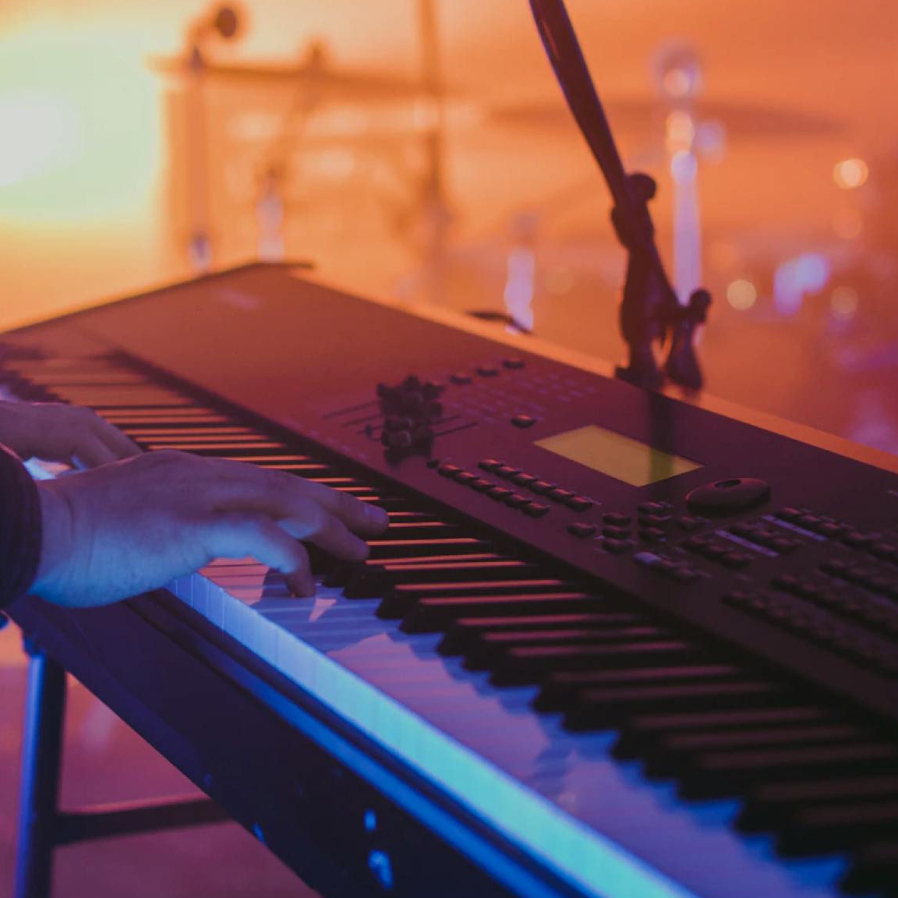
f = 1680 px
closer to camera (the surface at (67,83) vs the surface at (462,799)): The surface at (462,799).
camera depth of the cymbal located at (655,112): 2.6 metres.
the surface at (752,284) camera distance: 2.5 metres.
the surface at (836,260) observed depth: 2.4 metres.
